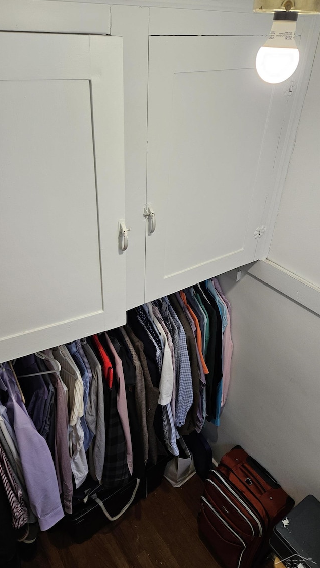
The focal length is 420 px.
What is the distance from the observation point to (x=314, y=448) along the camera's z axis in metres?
1.62

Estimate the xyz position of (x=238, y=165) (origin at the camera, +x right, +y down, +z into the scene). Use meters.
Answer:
(0.24, -0.37, 1.29)

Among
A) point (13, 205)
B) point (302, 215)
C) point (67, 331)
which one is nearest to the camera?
point (13, 205)

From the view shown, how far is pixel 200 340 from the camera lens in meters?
1.65

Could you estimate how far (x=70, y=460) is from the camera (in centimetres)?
148

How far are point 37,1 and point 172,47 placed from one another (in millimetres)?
341

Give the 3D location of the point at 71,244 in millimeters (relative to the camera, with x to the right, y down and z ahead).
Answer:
(-213, -94, 1004)

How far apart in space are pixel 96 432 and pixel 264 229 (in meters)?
0.96

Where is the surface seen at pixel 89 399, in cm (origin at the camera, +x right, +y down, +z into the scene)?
(-24, 40, 144)

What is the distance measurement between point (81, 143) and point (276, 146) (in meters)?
0.72

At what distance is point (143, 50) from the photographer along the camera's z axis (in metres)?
0.93

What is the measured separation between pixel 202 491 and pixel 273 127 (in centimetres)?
179

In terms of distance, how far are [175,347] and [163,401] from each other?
0.21 metres

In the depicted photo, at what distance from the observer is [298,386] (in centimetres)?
162

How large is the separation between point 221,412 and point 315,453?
546mm

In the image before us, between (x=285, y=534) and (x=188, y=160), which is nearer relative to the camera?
(x=188, y=160)

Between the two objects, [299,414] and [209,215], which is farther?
[299,414]

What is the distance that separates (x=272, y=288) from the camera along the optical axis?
5.27ft

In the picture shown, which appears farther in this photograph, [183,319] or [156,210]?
[183,319]

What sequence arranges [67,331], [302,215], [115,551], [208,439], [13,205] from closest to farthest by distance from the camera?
[13,205]
[67,331]
[302,215]
[115,551]
[208,439]

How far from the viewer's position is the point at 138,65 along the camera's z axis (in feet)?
3.08

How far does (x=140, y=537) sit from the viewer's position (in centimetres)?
194

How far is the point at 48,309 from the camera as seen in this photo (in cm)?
105
